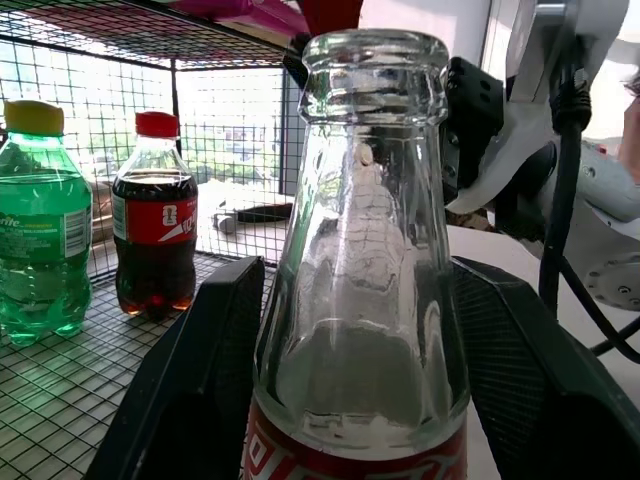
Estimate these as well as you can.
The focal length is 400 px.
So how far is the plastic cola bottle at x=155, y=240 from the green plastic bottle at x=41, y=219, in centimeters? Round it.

approx. 7 centimeters

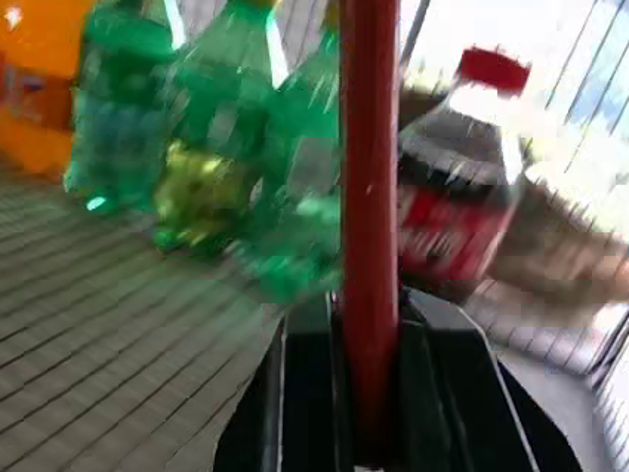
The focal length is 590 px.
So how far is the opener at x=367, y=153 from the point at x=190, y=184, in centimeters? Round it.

approx. 28 centimeters

